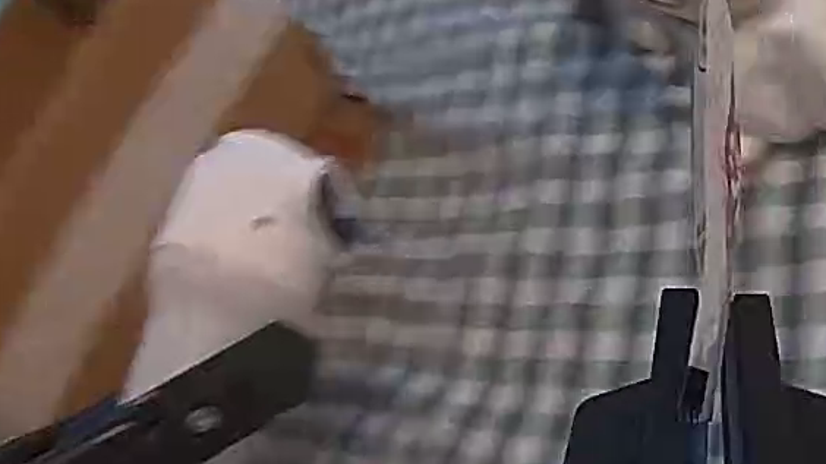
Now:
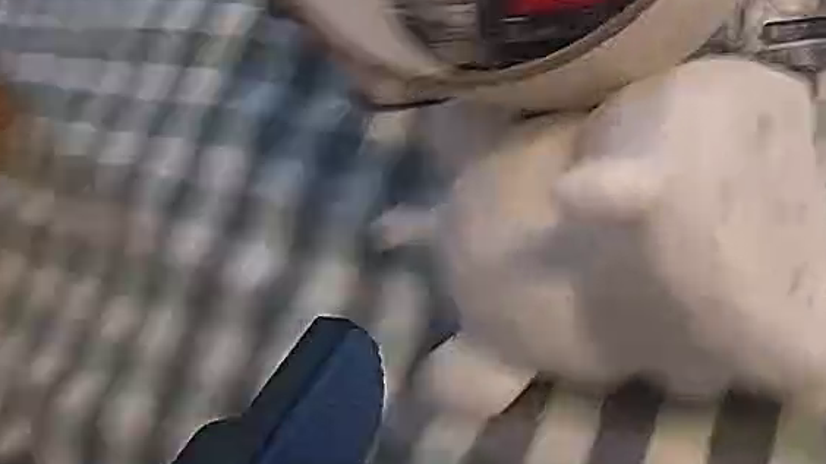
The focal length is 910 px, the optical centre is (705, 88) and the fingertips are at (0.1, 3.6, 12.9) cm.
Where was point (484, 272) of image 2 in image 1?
[736, 88]
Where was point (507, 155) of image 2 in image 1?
[729, 40]
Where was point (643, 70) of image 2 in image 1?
out of view
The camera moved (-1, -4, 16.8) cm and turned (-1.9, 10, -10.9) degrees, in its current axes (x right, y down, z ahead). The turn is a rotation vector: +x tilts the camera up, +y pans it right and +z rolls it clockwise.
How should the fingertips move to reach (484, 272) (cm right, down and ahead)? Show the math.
Same point in image 1: (736, 88)
Lens distortion: small
Corrected for the turn = (736, 88) rotated by (1.9, -10, 10.9) degrees = (580, 48)
Disparity in y = 48 - 272 = -224 px
Pixels from centre = 48 - 88 = -40 px
Depth = (focal length * move down - pixels from centre * move ahead) / disparity = (910 * (-4) - (-40) * 16.8) / (-224) = (-3640 - (-672)) / (-224) = -2968 / (-224) = 13.2 cm
Right of the camera ≈ -3.4 cm
Down from the camera ≈ 2.8 cm
Offset = (right, down, depth) - fingertips = (-3.4, 2.8, 13.2) - (0.1, 3.6, 12.9) = (-3.5, -0.8, 0.3) cm
Would the fingertips close on that exact spot? maybe
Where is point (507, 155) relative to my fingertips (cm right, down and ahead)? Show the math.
Same point in image 1: (729, 40)
Lens distortion: small
Corrected for the turn = (729, 40) rotated by (1.9, -10, 10.9) degrees = (582, -1)
Disparity in y = -1 - 155 = -156 px
Pixels from centre = -1 - 88 = -89 px
Depth = (focal length * move down - pixels from centre * move ahead) / disparity = (910 * (-4) - (-89) * 16.8) / (-156) = (-3640 - (-1495.2)) / (-156) = -2144.8 / (-156) = 13.7 cm
Right of the camera = (x - centre x) * depth / focal length = (507 - 705) * 13.7 / 910 = -3.0 cm
Down from the camera = (y - centre y) * depth / focal length = (155 - 88) * 13.7 / 910 = 1.0 cm
Offset = (right, down, depth) - fingertips = (-3.0, 1.0, 13.7) - (0.1, 3.6, 12.9) = (-3.1, -2.6, 0.8) cm
Would the fingertips close on that exact spot? no
